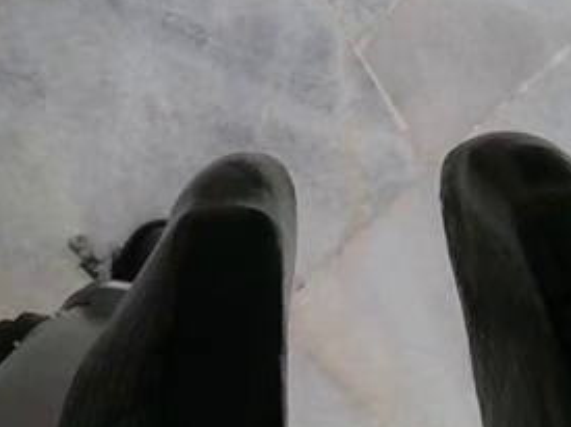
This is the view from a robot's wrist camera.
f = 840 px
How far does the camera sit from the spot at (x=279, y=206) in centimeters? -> 8.7
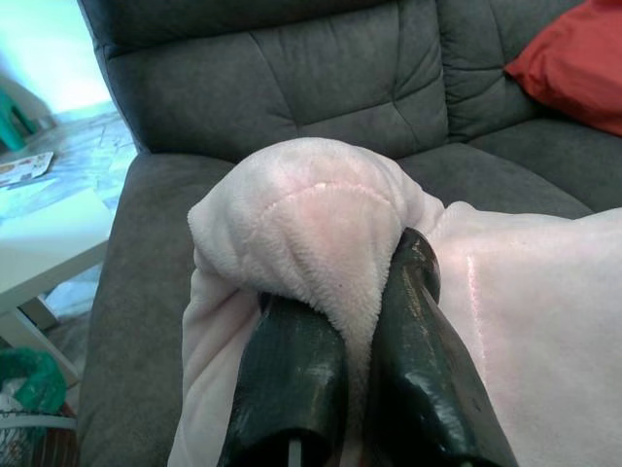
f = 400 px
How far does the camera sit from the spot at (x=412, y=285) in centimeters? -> 6.3
